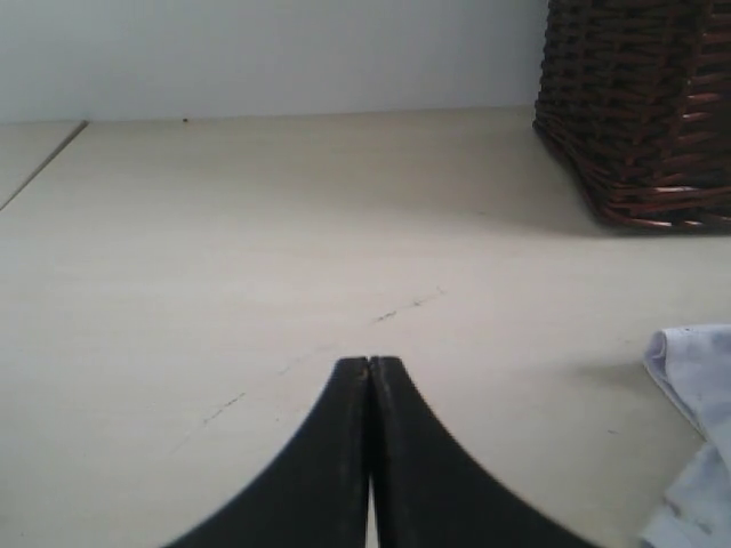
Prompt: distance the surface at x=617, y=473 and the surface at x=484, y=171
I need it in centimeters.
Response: 33.0 cm.

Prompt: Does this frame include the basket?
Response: Yep.

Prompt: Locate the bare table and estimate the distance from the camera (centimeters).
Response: x=229, y=228, 47.1 cm

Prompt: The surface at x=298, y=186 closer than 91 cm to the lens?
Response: Yep.

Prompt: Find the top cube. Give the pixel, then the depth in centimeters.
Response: I'd need a view that shows the top cube, and this one doesn't.

